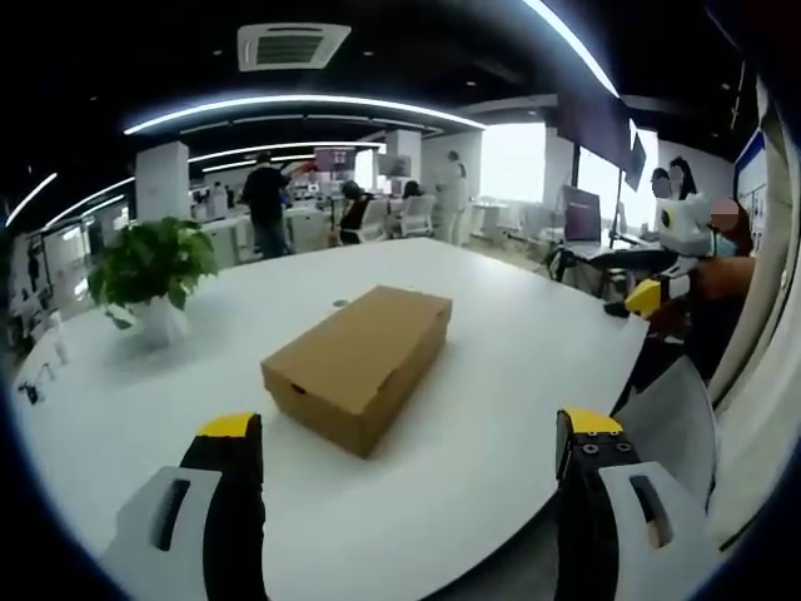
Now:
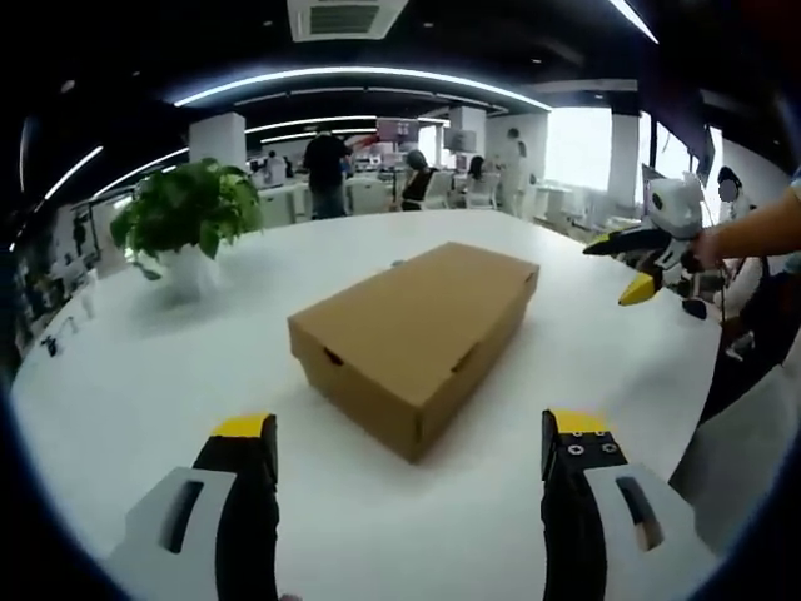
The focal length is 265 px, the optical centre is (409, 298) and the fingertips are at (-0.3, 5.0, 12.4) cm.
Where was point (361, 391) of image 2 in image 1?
[319, 411]
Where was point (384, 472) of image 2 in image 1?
[342, 469]
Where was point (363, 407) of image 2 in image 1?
[323, 422]
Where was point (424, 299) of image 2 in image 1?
[359, 340]
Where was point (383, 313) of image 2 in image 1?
[330, 353]
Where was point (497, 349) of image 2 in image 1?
[422, 366]
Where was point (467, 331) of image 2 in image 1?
[389, 360]
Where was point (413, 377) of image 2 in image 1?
[354, 396]
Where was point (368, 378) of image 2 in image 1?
[324, 400]
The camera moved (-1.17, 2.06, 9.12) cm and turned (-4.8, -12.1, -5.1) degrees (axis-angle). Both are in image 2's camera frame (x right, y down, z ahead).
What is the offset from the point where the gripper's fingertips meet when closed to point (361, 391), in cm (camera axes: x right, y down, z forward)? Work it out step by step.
Same point in image 1: (319, 411)
Lens distortion: too large to triangulate
Estimated depth ~ 18.8 cm
Right of the camera ~ -3.7 cm
Down from the camera ~ 6.9 cm
From the fingertips = (right, down, depth) - fingertips = (-3.7, 6.9, 18.8) - (-0.3, 5.0, 12.4) = (-3.4, 1.9, 6.4) cm
Between the fingers? no
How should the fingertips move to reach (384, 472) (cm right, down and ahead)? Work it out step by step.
Same point in image 1: (342, 469)
Lens distortion: too large to triangulate
Estimated depth ~ 18.7 cm
Right of the camera ~ -2.1 cm
Down from the camera ~ 14.6 cm
From the fingertips = (right, down, depth) - fingertips = (-2.1, 14.6, 18.7) - (-0.3, 5.0, 12.4) = (-1.8, 9.6, 6.3) cm
Between the fingers? no
